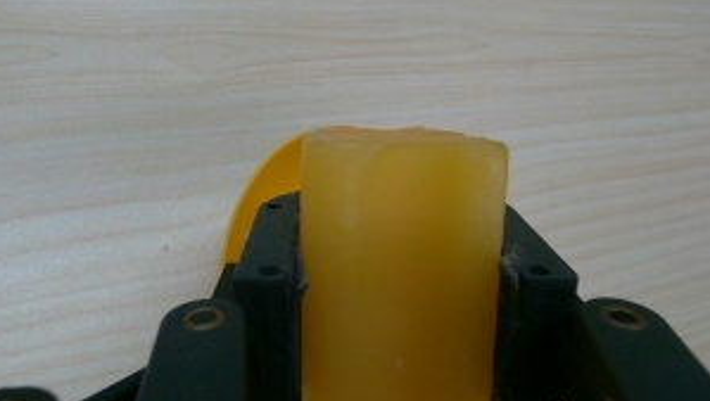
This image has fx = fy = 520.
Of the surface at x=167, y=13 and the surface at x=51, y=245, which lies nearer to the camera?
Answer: surface at x=51, y=245
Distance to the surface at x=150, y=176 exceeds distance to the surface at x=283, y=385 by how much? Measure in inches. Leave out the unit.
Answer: 4.4
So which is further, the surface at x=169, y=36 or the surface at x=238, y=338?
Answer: surface at x=169, y=36
